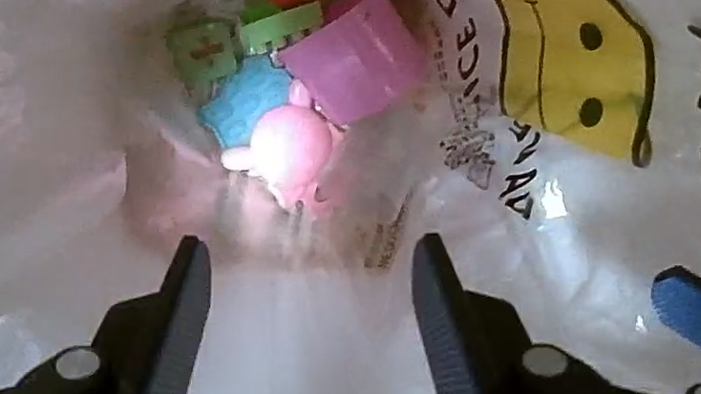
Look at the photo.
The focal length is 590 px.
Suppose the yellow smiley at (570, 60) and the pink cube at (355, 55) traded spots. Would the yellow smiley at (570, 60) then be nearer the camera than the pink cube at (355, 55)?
no
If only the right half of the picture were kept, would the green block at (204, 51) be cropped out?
yes
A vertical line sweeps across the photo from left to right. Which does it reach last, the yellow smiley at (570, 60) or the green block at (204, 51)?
the yellow smiley
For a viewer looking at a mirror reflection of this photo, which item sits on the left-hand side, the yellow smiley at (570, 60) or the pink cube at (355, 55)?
the yellow smiley
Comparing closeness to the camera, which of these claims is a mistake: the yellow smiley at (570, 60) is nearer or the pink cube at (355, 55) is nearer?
the pink cube is nearer
